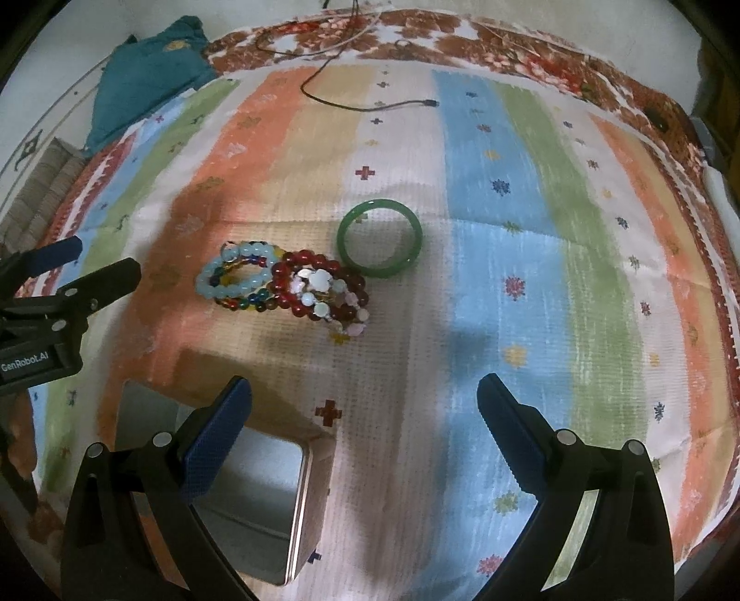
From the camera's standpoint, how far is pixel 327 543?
0.15 meters

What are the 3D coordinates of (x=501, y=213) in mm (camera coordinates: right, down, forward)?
(129, -87, 246)

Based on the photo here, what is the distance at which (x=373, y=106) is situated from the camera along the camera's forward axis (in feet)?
1.09

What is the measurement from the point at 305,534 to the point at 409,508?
0.252 feet

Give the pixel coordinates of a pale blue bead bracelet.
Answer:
(234, 275)

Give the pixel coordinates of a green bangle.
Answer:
(380, 237)

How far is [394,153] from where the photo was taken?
0.28m

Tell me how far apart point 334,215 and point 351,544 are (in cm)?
27.5

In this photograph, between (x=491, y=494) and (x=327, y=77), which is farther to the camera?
(x=327, y=77)

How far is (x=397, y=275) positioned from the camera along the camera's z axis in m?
0.23

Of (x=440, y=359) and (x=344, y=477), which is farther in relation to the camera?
(x=440, y=359)

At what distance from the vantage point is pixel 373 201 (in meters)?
0.25

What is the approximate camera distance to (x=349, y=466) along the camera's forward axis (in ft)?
0.57

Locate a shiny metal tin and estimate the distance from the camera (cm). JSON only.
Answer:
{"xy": [250, 504], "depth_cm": 16.0}

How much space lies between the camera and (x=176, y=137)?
1.149ft

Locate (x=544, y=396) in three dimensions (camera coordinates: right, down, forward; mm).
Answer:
(137, 73, 184)

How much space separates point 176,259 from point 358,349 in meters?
0.21

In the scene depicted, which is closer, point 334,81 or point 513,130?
point 513,130

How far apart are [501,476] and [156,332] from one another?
1.035 ft

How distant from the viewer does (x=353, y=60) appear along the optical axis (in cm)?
41.5
